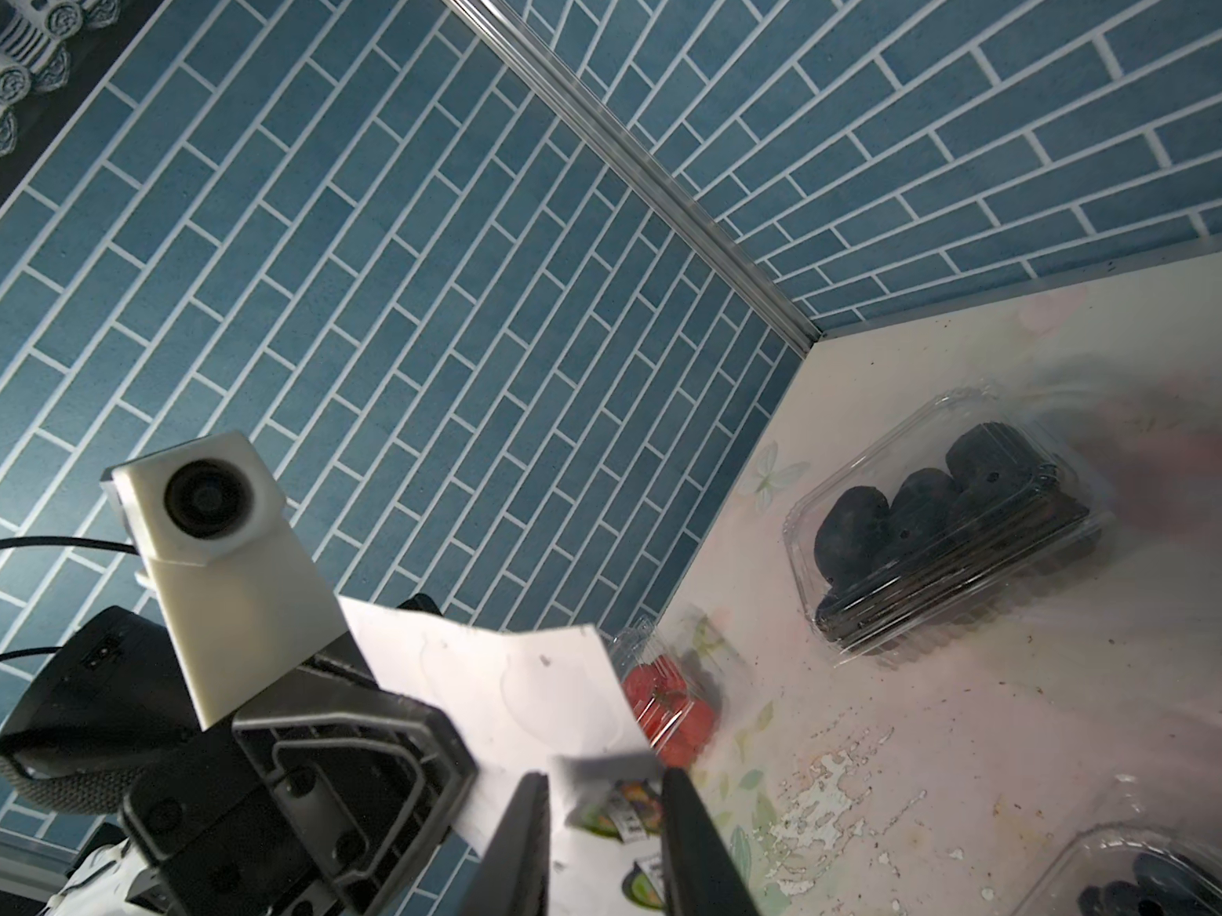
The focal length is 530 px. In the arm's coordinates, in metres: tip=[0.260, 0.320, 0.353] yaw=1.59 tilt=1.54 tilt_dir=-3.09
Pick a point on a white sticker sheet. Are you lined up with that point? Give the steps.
White sticker sheet: at (521, 685)
Going straight down, the gripper lands at: (593, 790)
Offset right in the image ≈ 0.008 m, ignoring height (the point only appears left of the landing spot because of the viewpoint)
Offset up in the image ≈ 0.005 m
Image right, in the arm's axes = (cos(yaw), sin(yaw)) = (cos(1.59), sin(1.59)) = (-0.019, 1.000)
Image up, in the arm's axes = (-sin(yaw), cos(yaw)) = (-1.000, -0.019)
Move = offset right · image right + offset up · image up = 0.008 · (-0.019, 1.000) + 0.005 · (-1.000, -0.019) = (-0.005, 0.008) m
New position = tip + move = (0.260, 0.320) + (-0.005, 0.008) = (0.255, 0.328) m
Distance to move = √((-0.005)² + 0.008²) = 0.009 m
Lined up (within 0.02 m)? 0.009 < 0.02, so yes
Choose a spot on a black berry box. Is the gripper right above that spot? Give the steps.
Black berry box: at (946, 529)
Going straight down, the gripper lands at: (593, 790)
Offset right in the image ≈ 0.067 m
Offset up in the image ≈ 0.254 m
Image right, in the arm's axes = (cos(yaw), sin(yaw)) = (cos(1.59), sin(1.59)) = (-0.019, 1.000)
Image up, in the arm's axes = (-sin(yaw), cos(yaw)) = (-1.000, -0.019)
Move = offset right · image right + offset up · image up = 0.067 · (-0.019, 1.000) + 0.254 · (-1.000, -0.019) = (-0.255, 0.062) m
New position = tip + move = (0.260, 0.320) + (-0.255, 0.062) = (0.005, 0.382) m
Distance to move = √((-0.255)² + 0.062²) = 0.262 m
Lined up (within 0.02 m)? 0.262 ≥ 0.02, so no
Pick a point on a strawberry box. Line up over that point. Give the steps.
Strawberry box: at (668, 708)
Going straight down, the gripper lands at: (593, 790)
Offset right in the image ≈ -0.212 m, ignoring height (the point only appears right of the landing spot because of the viewpoint)
Offset up in the image ≈ 0.293 m
Image right, in the arm's axes = (cos(yaw), sin(yaw)) = (cos(1.59), sin(1.59)) = (-0.019, 1.000)
Image up, in the arm's axes = (-sin(yaw), cos(yaw)) = (-1.000, -0.019)
Move = offset right · image right + offset up · image up = -0.212 · (-0.019, 1.000) + 0.293 · (-1.000, -0.019) = (-0.289, -0.218) m
New position = tip + move = (0.260, 0.320) + (-0.289, -0.218) = (-0.029, 0.102) m
Distance to move = √((-0.289)² + (-0.218)²) = 0.362 m
Lined up before the move (within 0.02 m)? 0.362 ≥ 0.02, so no
